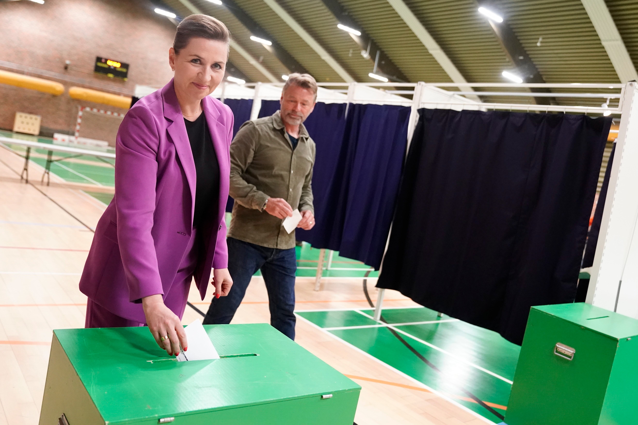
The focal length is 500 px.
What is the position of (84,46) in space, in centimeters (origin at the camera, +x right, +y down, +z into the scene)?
(-821, -582, 1752)

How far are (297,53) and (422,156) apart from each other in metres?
12.5

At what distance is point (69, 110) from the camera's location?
17.8 m

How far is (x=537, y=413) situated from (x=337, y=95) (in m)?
4.23

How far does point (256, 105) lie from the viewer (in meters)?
6.76

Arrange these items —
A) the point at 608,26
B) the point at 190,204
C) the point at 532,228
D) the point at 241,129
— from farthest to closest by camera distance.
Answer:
the point at 608,26 > the point at 532,228 > the point at 241,129 > the point at 190,204

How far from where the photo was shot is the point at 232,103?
7.39 meters

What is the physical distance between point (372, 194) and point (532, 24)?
7.41 metres

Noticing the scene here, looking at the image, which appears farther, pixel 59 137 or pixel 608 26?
pixel 59 137

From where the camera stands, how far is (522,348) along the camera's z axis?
9.46ft

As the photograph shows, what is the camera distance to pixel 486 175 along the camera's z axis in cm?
387

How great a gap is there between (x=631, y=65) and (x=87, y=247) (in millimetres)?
9738

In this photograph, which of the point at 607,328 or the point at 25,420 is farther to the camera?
the point at 607,328

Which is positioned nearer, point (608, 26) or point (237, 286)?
point (237, 286)

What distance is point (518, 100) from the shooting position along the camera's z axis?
1316cm

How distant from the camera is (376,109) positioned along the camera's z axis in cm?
493

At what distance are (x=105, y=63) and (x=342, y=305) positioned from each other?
53.1 ft

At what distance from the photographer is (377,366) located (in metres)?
3.57

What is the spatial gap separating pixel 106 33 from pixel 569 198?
1814cm

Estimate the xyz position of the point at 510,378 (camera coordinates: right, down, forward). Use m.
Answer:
(1.45, 1.26, 3.79)

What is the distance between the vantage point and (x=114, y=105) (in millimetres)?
17625

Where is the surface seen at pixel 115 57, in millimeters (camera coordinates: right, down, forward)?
(-7321, -5573, 18016)

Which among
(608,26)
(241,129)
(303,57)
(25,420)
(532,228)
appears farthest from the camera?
(303,57)
